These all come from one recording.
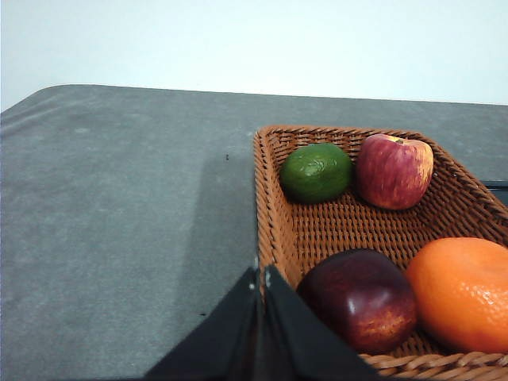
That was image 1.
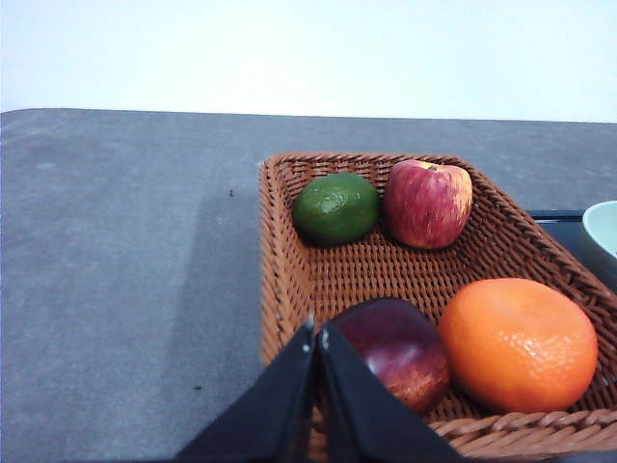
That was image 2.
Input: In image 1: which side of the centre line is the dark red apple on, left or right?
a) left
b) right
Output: b
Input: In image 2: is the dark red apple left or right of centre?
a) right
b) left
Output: a
